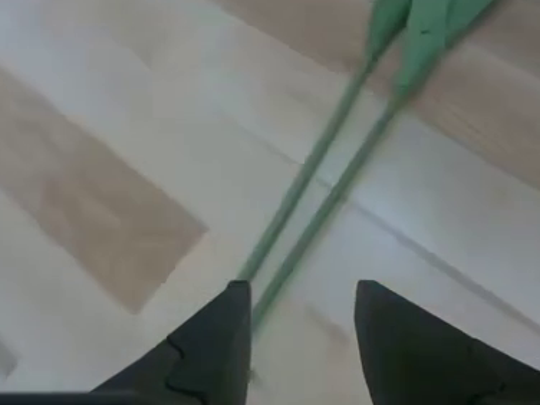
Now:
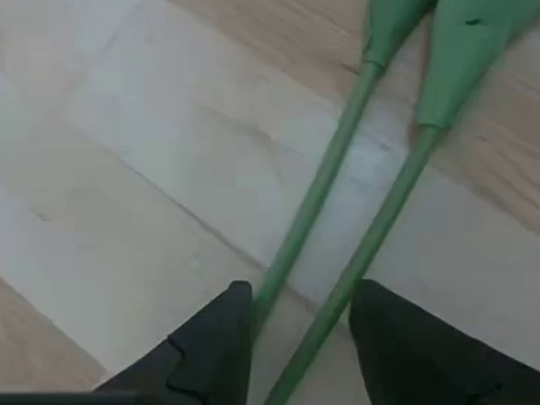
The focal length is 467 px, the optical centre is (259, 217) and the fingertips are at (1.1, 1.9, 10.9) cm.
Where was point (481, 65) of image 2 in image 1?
[431, 56]
